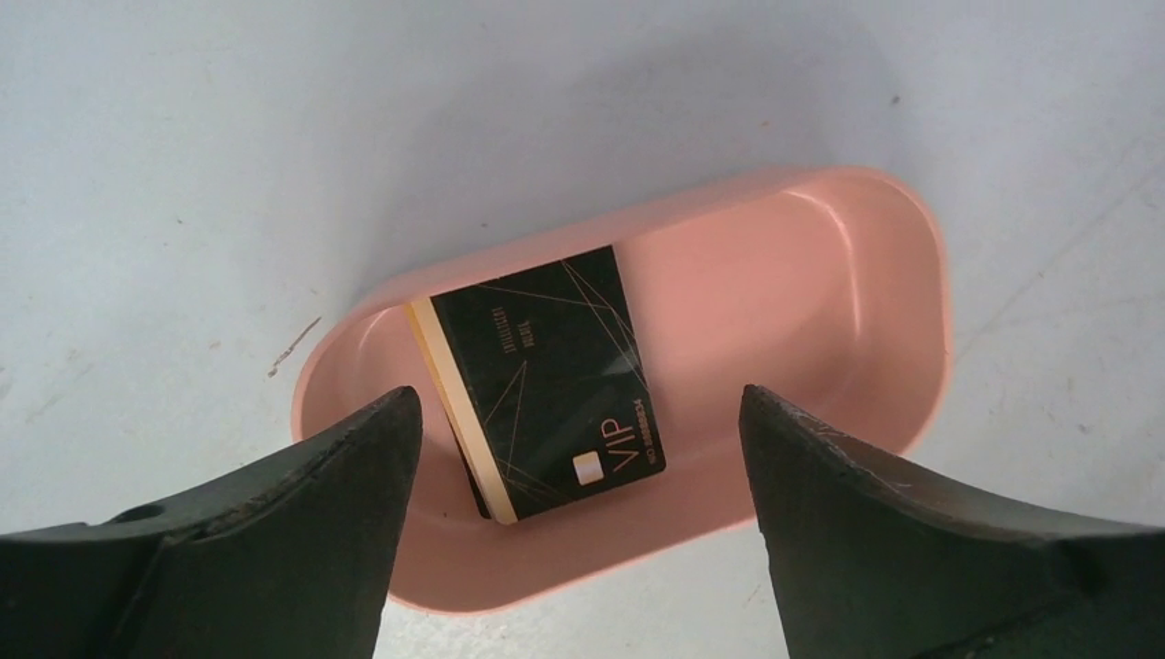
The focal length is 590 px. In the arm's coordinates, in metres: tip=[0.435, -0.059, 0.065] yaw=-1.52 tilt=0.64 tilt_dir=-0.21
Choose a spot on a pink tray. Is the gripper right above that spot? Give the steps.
Pink tray: pixel (782, 267)
Where the gripper would land: (555, 353)
Offset right in the image ~ 0.080 m
Offset up in the image ~ 0.024 m
Image right, in the arm's axes = (cos(yaw), sin(yaw)) = (cos(-1.52), sin(-1.52)) = (0.051, -0.999)
Image up, in the arm's axes = (-sin(yaw), cos(yaw)) = (0.999, 0.051)
Move = offset right * image right + offset up * image up = 0.080 * (0.051, -0.999) + 0.024 * (0.999, 0.051) = (0.028, -0.079) m
Target = tip + move = (0.435, -0.059) + (0.028, -0.079) = (0.463, -0.138) m
Distance to move = sqrt(0.028**2 + (-0.079)**2) = 0.084 m
Lined up (within 0.02 m)? 0.084 >= 0.02, so no
